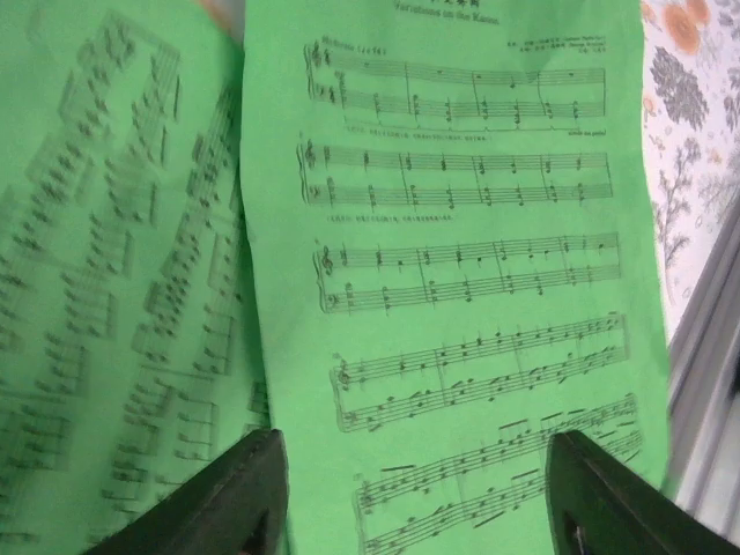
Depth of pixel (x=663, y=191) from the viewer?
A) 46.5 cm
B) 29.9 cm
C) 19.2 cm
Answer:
B) 29.9 cm
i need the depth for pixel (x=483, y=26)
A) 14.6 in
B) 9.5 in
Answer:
B) 9.5 in
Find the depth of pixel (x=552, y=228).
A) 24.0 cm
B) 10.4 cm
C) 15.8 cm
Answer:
A) 24.0 cm
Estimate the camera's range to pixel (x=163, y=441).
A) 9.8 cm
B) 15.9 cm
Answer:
B) 15.9 cm
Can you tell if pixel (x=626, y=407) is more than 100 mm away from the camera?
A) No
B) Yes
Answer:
B) Yes
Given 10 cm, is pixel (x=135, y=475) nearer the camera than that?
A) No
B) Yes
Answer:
A) No
